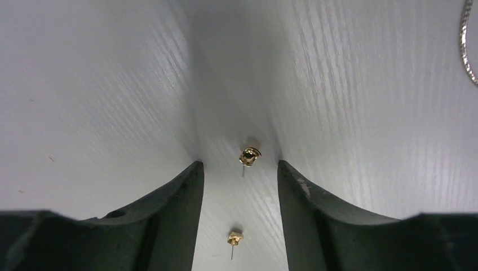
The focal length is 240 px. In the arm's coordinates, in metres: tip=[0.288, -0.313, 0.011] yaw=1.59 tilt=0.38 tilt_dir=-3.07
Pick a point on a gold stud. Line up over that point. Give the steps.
Gold stud: pixel (251, 153)
Going straight down, the gripper lands at: (239, 165)
Offset right in the image: about 0.007 m
Offset up in the image: about 0.010 m
Image right, in the arm's axes = (cos(yaw), sin(yaw)) = (cos(1.59), sin(1.59)) = (-0.019, 1.000)
Image up, in the arm's axes = (-sin(yaw), cos(yaw)) = (-1.000, -0.019)
Move = offset right * image right + offset up * image up = 0.007 * (-0.019, 1.000) + 0.010 * (-1.000, -0.019) = (-0.010, 0.007) m
Goal = tip + move = (0.288, -0.313) + (-0.010, 0.007) = (0.278, -0.306) m
Length of the move = sqrt((-0.010)^2 + 0.007^2) = 0.012 m
Lined up to begin with (within 0.02 m)? 0.012 < 0.02, so yes
